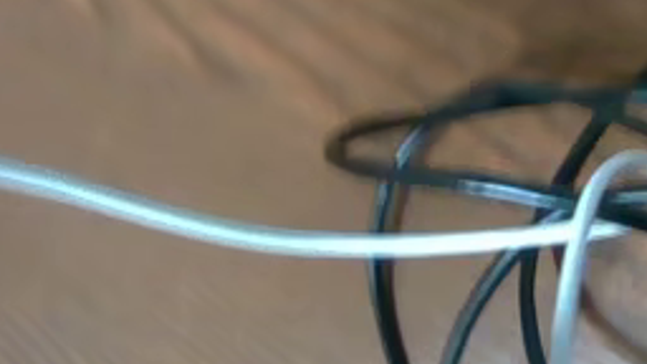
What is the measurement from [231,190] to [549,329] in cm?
13.8

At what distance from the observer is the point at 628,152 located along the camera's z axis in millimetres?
219

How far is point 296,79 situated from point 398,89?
0.046 m

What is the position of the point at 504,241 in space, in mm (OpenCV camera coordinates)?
(54, 18, 241)

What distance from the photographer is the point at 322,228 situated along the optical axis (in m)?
0.288

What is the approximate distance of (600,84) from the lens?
23.2 cm

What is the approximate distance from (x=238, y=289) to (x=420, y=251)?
7.9 centimetres

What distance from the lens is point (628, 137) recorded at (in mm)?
224

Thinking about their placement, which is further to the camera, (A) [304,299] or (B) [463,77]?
(A) [304,299]

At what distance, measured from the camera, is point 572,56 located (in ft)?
0.785

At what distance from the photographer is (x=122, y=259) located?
1.150 ft

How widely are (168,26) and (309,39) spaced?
77mm

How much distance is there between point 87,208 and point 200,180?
0.223 feet

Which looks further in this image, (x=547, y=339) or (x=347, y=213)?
(x=347, y=213)

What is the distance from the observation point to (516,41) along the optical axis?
0.252 metres

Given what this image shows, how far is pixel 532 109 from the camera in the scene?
245mm

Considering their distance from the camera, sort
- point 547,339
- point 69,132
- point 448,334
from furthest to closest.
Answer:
point 69,132 > point 448,334 > point 547,339

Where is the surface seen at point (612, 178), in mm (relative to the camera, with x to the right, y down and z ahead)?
(79, -1, 216)

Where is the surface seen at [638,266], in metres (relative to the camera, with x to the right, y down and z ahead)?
(0.087, 0.023, 0.216)

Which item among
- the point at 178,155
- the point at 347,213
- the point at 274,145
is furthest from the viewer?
the point at 178,155

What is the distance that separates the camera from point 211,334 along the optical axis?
1.029 feet

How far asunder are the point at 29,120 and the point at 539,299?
269 millimetres
